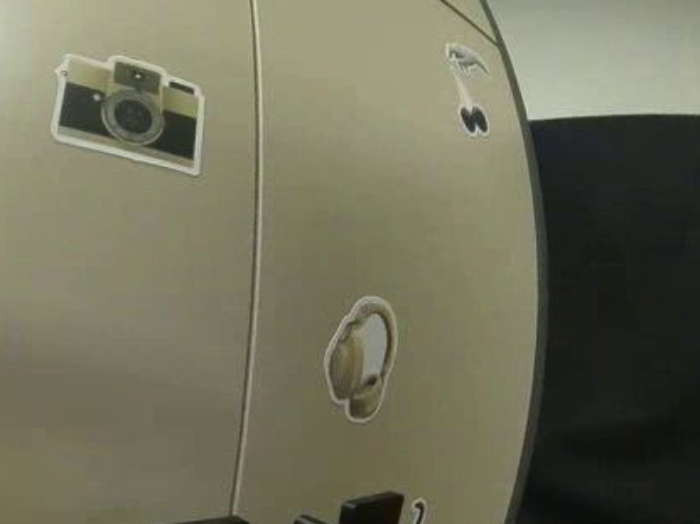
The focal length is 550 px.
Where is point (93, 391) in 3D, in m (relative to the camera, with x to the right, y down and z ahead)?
(-0.062, 0.036, 0.117)

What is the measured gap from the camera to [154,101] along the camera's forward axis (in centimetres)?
14.5

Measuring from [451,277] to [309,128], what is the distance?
103 millimetres

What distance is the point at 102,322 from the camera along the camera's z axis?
122 mm

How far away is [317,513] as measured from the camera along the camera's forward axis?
174 mm

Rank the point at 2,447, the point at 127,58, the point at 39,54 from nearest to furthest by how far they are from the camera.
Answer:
the point at 2,447, the point at 39,54, the point at 127,58

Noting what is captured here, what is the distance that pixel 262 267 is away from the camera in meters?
0.165

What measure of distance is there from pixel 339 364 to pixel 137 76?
0.125 meters

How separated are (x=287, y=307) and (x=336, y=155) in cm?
7.0

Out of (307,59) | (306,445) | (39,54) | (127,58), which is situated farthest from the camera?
(307,59)

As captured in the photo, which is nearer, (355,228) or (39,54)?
(39,54)

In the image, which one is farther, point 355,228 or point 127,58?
point 355,228

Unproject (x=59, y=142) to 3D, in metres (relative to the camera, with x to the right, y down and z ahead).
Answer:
(-0.069, -0.038, 0.121)

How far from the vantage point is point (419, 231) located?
235 mm

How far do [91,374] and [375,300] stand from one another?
0.115 m

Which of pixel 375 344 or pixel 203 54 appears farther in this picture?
pixel 375 344

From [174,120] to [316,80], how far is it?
74 mm

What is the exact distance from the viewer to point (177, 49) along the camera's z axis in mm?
155

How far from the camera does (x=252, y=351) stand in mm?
158

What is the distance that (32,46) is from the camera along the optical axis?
119 mm

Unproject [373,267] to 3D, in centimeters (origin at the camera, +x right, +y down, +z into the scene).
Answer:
(0.9, 0.2, 20.7)

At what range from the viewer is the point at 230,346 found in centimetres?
15.2
